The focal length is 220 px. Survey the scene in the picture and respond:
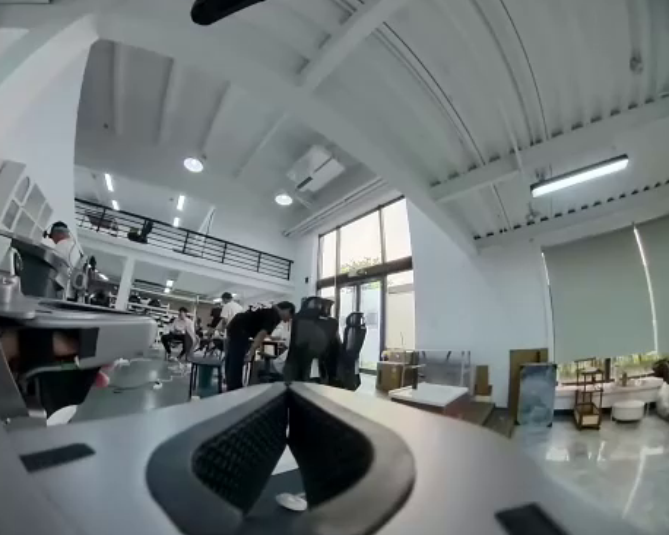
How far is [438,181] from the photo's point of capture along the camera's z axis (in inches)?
98.54

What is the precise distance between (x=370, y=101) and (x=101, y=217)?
714.3 cm

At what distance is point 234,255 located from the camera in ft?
21.62

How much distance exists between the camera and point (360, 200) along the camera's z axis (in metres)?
6.18

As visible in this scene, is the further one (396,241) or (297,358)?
(396,241)

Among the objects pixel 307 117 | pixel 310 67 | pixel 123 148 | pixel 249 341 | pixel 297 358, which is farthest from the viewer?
pixel 123 148

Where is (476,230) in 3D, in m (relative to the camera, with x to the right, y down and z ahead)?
(2.404, -0.622, 3.522)

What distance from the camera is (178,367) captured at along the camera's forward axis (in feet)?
10.17

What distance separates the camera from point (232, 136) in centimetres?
528.2

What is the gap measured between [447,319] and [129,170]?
9087 millimetres

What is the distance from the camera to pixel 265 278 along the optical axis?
7.13 meters

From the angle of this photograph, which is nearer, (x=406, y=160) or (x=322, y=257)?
(x=406, y=160)

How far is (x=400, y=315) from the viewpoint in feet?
16.28

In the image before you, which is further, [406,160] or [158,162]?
[158,162]

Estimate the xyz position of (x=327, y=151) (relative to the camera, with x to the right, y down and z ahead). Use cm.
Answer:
(-8.9, -297.4, 535.1)

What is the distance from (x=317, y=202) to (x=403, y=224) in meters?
2.95

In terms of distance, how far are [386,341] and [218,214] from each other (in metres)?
6.33

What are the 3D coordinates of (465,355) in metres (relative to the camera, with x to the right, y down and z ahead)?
(2.106, 1.354, 3.230)

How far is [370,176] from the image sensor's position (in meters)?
5.62

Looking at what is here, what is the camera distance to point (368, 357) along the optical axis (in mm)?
5258

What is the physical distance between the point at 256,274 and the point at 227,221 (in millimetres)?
2072

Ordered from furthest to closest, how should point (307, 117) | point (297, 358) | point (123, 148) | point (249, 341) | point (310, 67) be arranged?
point (123, 148)
point (249, 341)
point (297, 358)
point (307, 117)
point (310, 67)

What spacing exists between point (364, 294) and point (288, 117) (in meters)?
4.91
